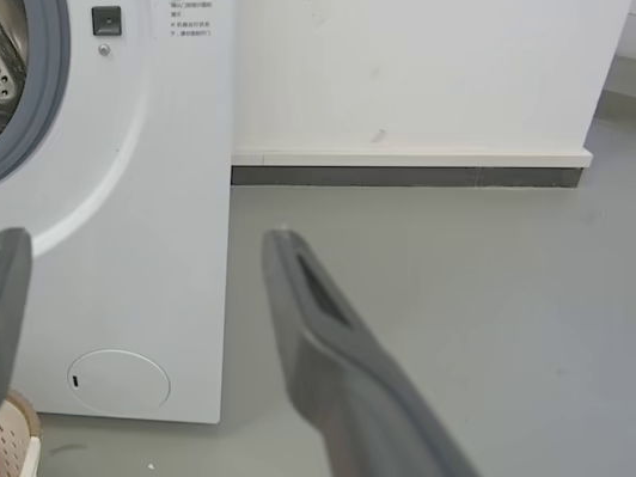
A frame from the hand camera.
the surface at <470, 17> depth value: 107.2 centimetres
the surface at <466, 424> depth (from camera): 78.1 centimetres
the surface at <129, 291>-to-surface at <417, 201> depth gap: 65.1 centimetres
the surface at <530, 154> z distance from camera: 123.5 centimetres
camera-to-surface at <440, 166> distance: 120.8 centimetres
